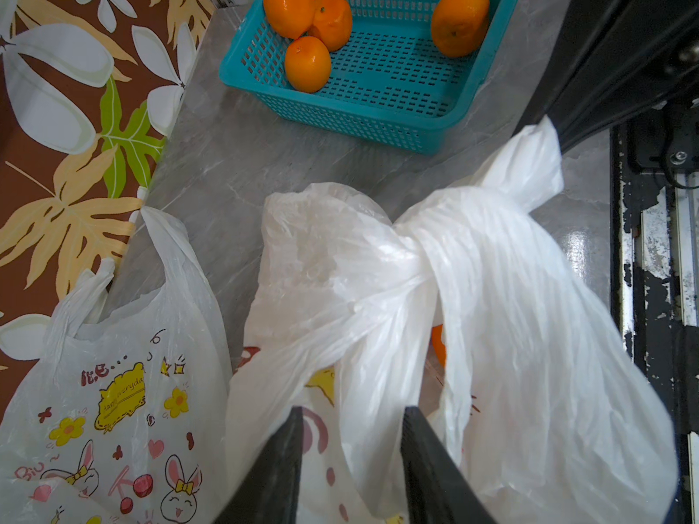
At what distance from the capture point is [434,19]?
38.7 cm

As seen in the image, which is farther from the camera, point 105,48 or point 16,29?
point 105,48

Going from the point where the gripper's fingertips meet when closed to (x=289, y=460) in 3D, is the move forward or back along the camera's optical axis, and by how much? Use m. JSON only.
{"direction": "back", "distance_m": 0.019}

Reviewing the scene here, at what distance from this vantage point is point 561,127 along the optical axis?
0.103 metres

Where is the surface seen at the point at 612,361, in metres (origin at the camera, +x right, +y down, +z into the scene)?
(0.087, 0.031, 0.097)

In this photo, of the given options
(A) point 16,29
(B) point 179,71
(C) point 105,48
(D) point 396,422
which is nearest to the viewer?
(D) point 396,422

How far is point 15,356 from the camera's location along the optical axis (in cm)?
43.2

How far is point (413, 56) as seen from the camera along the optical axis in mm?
450

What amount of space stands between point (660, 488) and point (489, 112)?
400 millimetres

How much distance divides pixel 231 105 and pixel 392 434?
23.56 inches

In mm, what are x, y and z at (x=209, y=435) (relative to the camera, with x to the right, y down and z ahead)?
(-181, 209, 382)

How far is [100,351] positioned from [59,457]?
135 millimetres

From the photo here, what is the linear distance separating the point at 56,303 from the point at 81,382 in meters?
0.126

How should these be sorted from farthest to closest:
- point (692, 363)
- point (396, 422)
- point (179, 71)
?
point (179, 71) > point (692, 363) > point (396, 422)

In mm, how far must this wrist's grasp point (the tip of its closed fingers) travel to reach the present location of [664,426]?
103

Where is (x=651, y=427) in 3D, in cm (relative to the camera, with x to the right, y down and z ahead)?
(9.9, 5.1, 9.6)

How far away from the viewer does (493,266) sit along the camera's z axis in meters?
0.095

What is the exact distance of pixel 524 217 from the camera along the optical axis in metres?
0.094

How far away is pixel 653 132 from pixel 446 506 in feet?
1.473

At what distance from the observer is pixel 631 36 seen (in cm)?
8.7

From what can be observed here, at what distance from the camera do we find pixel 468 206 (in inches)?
3.72

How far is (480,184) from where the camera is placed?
0.104 m

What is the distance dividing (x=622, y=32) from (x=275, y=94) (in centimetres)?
35.6

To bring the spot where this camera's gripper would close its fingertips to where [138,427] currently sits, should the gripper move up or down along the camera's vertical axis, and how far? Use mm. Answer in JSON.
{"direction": "down", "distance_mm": 166}

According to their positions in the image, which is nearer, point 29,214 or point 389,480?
point 389,480

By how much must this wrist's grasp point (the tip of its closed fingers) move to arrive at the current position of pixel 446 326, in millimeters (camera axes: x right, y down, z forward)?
(31, -30, 0)
